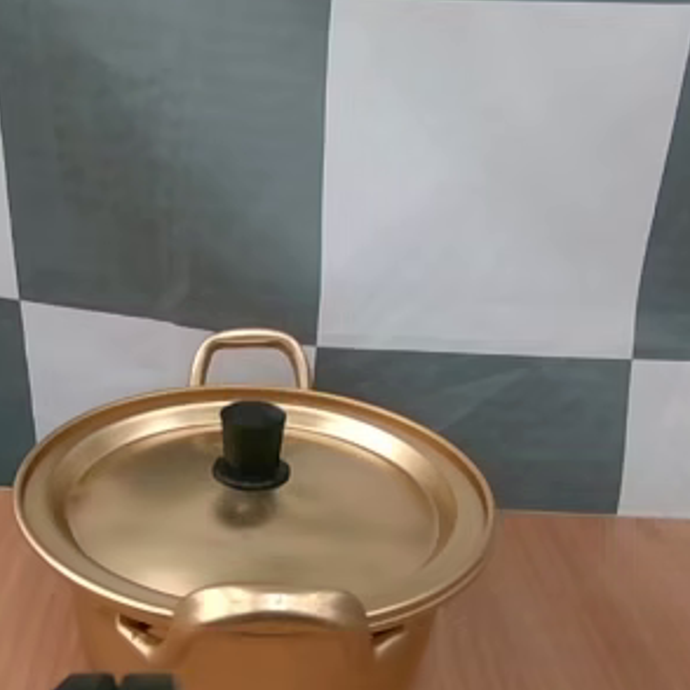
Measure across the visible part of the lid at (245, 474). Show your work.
Real span ≈ 17.2 cm
Endpoints: (22, 468), (484, 482)
Span in pixels = √((484 - 22)² + (482 - 468)²) = 462 px
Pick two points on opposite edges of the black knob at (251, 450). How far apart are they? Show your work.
Real span ≈ 3.2 cm
Endpoints: (251, 402), (251, 489)
Span in pixels = 489 - 402 = 87 px
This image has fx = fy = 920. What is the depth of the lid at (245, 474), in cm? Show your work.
Depth = focal length × real span / span in pixels = 920 × 17.2 / 462 = 34.3 cm
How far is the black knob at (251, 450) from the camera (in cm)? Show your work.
Depth = focal length × real span / span in pixels = 920 × 3.2 / 87 = 33.8 cm
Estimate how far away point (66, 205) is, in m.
0.445
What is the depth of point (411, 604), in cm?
27.0
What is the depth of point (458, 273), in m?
0.436
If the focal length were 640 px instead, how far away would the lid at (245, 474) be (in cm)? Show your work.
Depth = focal length × real span / span in pixels = 640 × 17.2 / 462 = 23.8 cm
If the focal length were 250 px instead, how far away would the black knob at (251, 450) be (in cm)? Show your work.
Depth = focal length × real span / span in pixels = 250 × 3.2 / 87 = 9.2 cm
